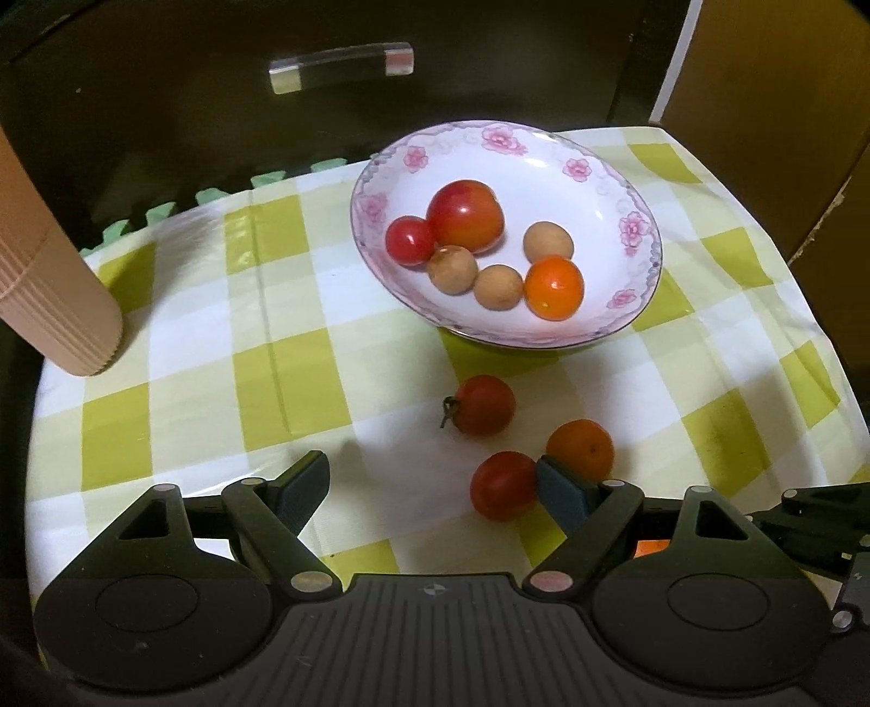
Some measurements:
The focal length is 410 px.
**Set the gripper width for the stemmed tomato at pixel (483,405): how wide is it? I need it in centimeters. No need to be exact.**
3 centimeters.

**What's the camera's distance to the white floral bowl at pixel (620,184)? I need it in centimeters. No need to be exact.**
23 centimeters.

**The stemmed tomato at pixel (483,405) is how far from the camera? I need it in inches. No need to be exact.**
7 inches.

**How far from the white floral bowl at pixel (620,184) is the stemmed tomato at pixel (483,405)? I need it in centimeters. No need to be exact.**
18 centimeters.

